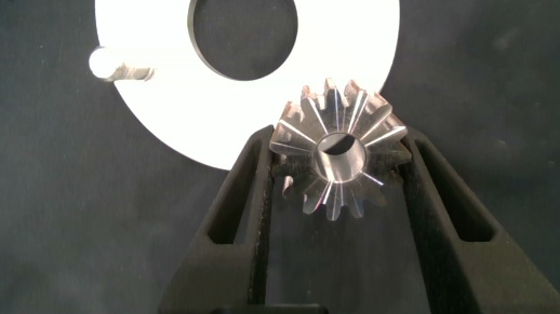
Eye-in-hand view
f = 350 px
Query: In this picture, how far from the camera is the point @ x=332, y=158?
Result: ~4.3 inches.
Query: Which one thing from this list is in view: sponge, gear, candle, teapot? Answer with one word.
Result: Gear
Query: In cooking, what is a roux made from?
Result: Flour and fat, such as butter
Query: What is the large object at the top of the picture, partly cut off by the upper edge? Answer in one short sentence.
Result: It is a flat white disc with a round hole in the middle.
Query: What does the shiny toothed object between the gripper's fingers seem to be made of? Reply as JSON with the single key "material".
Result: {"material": "metal"}
